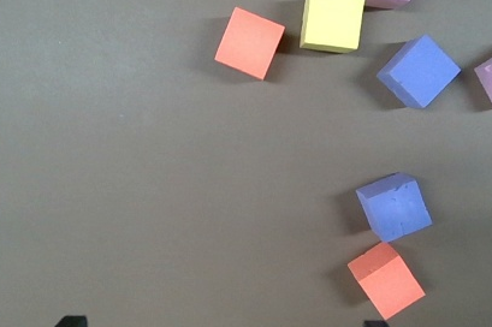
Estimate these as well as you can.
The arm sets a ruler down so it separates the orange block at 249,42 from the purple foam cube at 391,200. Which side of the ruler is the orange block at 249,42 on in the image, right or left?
left
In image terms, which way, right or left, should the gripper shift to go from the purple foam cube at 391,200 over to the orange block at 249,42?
left
